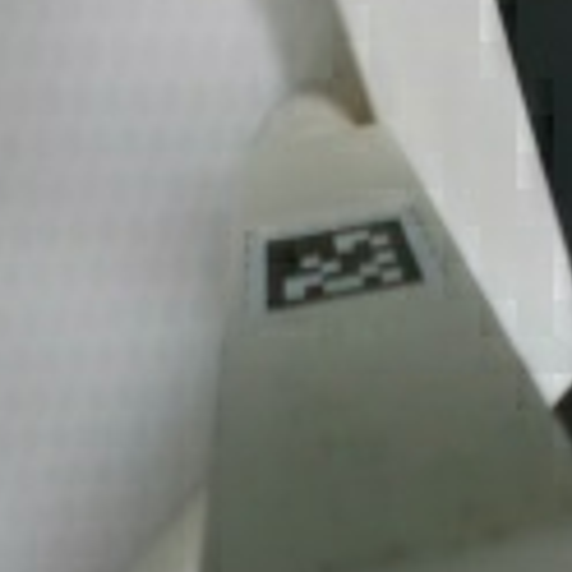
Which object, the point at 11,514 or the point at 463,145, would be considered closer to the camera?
the point at 463,145

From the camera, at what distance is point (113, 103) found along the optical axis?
6.72 inches

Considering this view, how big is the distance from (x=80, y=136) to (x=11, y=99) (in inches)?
0.59

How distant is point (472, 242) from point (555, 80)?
0.137 feet

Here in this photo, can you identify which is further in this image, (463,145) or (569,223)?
(569,223)

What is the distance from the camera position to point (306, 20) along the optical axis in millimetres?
169

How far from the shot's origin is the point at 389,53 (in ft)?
0.487

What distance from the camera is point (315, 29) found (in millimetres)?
169

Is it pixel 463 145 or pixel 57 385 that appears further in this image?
pixel 57 385

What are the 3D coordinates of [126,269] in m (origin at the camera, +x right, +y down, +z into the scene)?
(-0.038, -0.002, 0.177)

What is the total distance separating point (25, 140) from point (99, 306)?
2.6 centimetres

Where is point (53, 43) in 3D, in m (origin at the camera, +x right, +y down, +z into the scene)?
(-0.051, -0.030, 0.168)

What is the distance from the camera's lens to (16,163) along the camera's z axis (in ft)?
0.564

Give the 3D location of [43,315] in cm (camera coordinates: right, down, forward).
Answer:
(-5.7, 0.4, 17.8)

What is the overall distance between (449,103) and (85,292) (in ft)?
0.291

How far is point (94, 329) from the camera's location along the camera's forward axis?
179 mm

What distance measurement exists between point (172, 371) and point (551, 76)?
0.102 m

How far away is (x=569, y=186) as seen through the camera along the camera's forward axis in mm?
183

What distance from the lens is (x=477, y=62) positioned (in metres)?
0.149

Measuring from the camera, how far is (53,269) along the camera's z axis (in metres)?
0.176

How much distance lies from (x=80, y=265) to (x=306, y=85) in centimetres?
5.8
